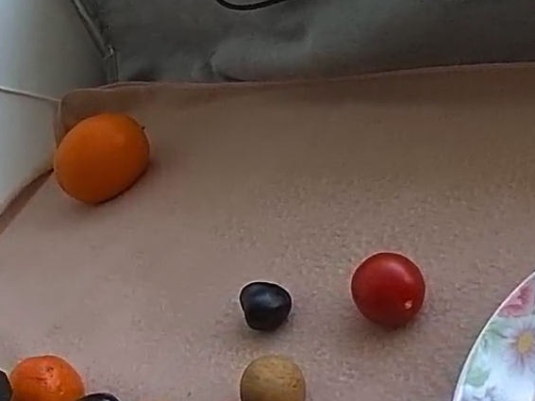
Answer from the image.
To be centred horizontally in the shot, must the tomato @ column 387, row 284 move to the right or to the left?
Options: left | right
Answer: left
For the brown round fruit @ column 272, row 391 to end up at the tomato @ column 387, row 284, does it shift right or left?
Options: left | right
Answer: right
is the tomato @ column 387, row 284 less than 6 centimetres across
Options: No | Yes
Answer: Yes
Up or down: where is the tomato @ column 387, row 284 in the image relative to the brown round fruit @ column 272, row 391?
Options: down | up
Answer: up
